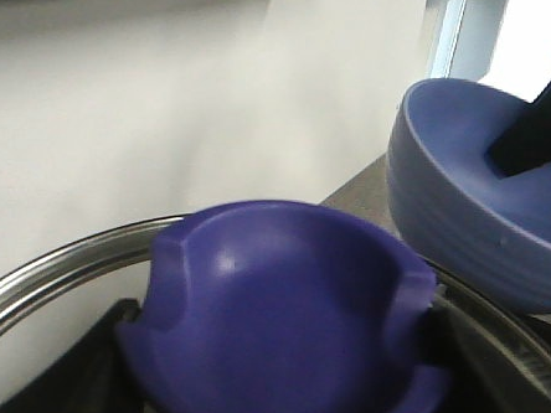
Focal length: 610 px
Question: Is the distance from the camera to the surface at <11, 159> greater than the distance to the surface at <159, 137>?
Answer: no

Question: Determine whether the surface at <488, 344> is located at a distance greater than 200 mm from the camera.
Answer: no

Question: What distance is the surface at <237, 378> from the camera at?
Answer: around 111 mm

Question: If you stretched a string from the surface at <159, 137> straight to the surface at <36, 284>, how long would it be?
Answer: around 258 mm

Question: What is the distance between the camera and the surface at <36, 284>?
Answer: around 171 mm

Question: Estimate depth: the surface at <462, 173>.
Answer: around 388 mm

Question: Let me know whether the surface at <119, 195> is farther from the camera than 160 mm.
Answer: yes

